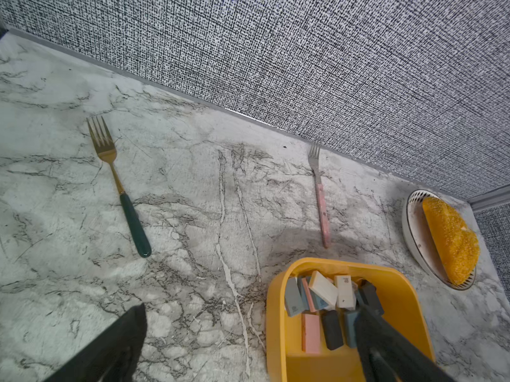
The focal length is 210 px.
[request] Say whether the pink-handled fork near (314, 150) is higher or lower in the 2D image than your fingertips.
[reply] higher
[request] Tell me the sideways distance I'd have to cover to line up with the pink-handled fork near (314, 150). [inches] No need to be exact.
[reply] right 6 inches
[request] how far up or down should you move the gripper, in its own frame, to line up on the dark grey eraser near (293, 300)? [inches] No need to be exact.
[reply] down 7 inches
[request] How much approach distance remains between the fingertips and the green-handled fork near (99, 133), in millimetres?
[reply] about 238 millimetres
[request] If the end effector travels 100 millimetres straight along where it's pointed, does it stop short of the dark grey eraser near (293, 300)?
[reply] yes
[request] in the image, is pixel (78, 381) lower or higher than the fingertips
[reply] lower
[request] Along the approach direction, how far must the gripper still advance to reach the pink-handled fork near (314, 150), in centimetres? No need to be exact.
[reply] about 38 centimetres
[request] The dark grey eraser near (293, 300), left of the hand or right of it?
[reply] right
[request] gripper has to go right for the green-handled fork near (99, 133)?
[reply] no
